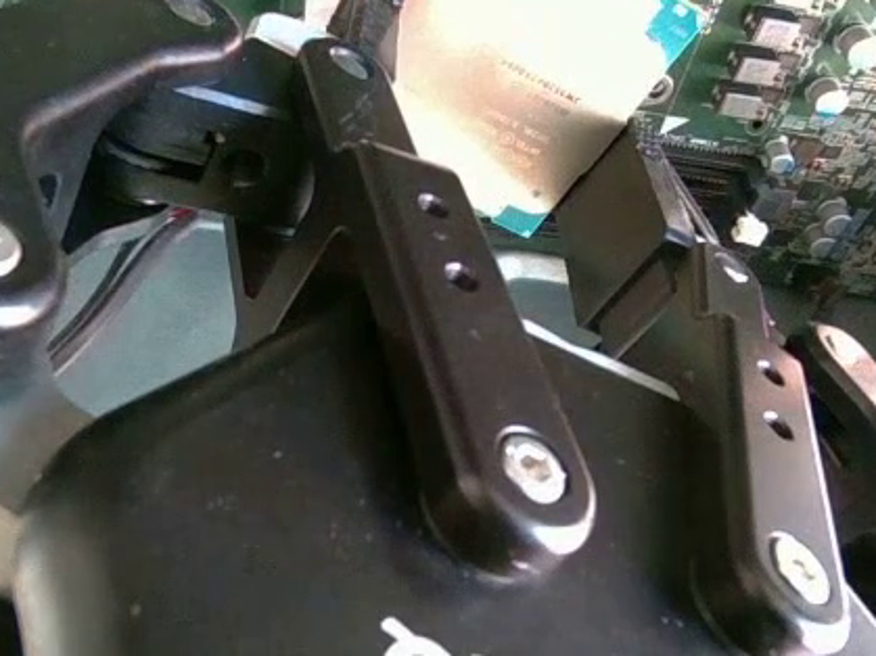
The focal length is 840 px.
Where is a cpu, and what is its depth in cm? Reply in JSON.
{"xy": [546, 40], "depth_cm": 12.5}
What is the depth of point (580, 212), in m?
0.141
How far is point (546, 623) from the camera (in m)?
0.059
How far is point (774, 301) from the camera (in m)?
0.271
